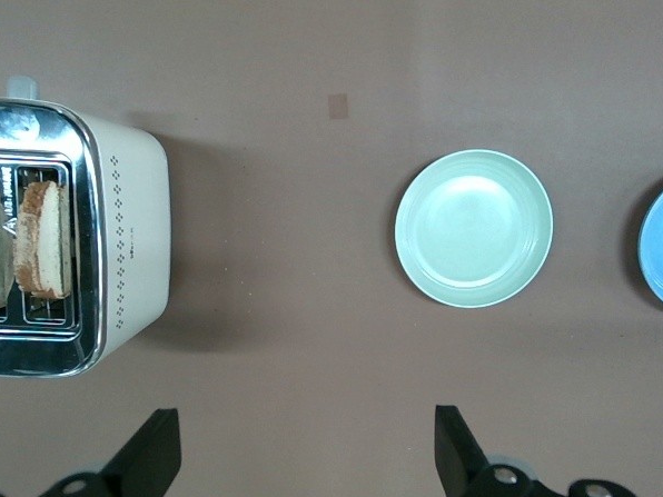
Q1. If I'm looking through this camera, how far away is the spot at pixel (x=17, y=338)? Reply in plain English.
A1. From where the picture was taken, the spot at pixel (x=17, y=338) is about 391 millimetres away.

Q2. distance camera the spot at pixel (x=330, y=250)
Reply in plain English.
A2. As far as I can tell, the spot at pixel (x=330, y=250) is 563 millimetres from the camera.

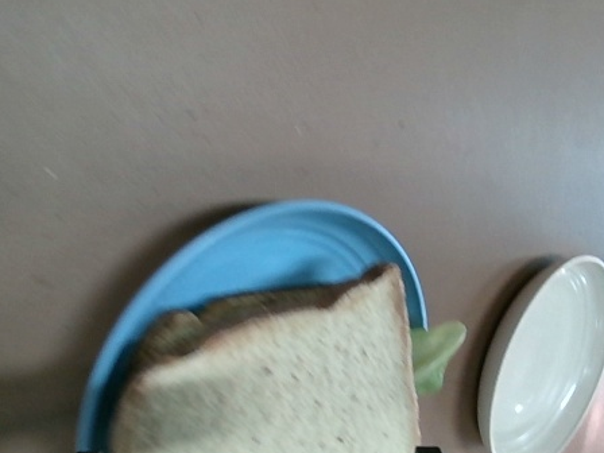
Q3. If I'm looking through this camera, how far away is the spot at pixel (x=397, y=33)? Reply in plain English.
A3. From where the picture was taken, the spot at pixel (x=397, y=33) is about 289 millimetres away.

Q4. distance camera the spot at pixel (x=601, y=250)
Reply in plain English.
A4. As far as I can tell, the spot at pixel (x=601, y=250) is 507 millimetres from the camera.

